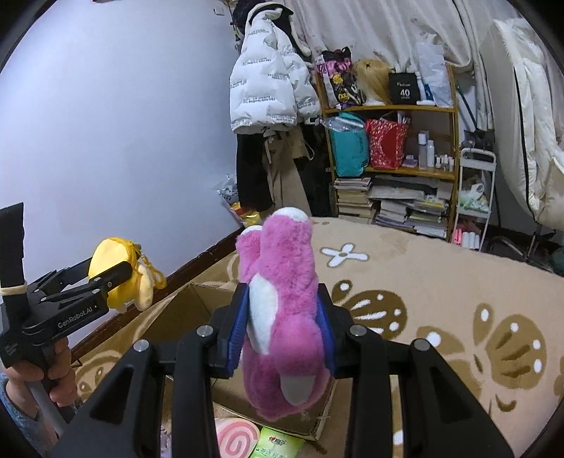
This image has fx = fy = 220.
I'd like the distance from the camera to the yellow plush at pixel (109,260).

18.2 centimetres

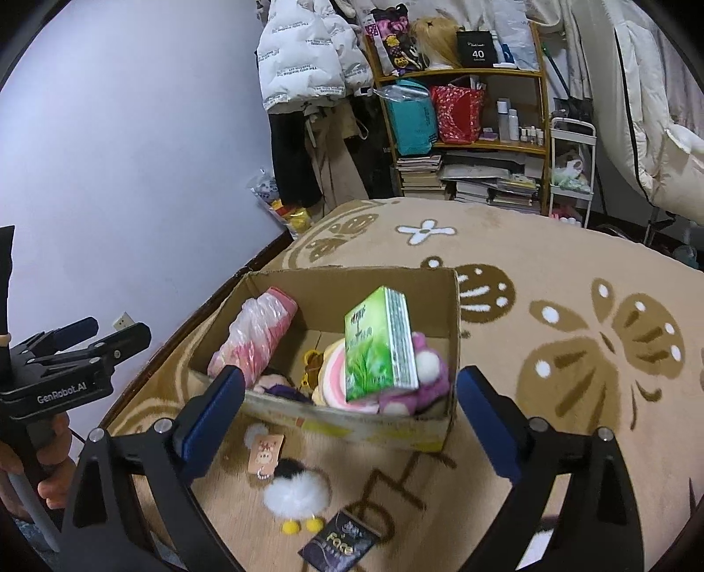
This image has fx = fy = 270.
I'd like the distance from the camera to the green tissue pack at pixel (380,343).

17.5 centimetres

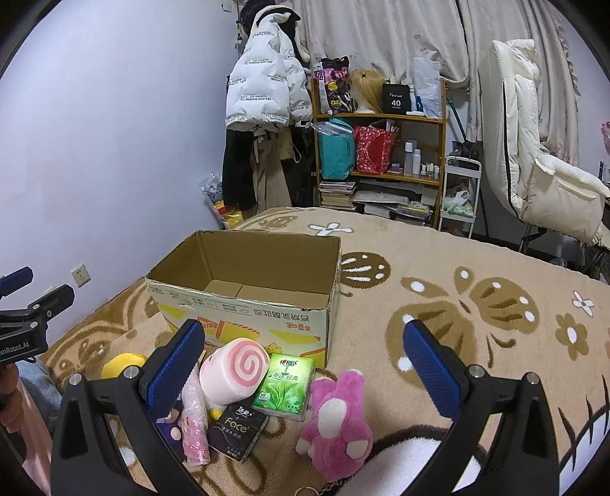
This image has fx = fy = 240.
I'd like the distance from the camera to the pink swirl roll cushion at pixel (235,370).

20.6 centimetres

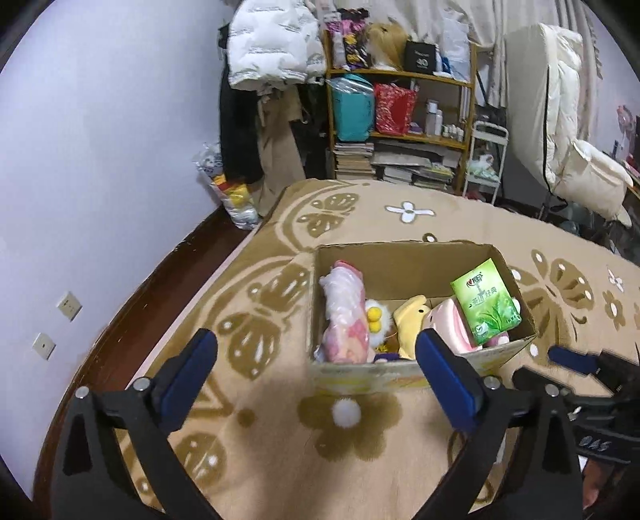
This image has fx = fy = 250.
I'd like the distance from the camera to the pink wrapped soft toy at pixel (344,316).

23.1 centimetres

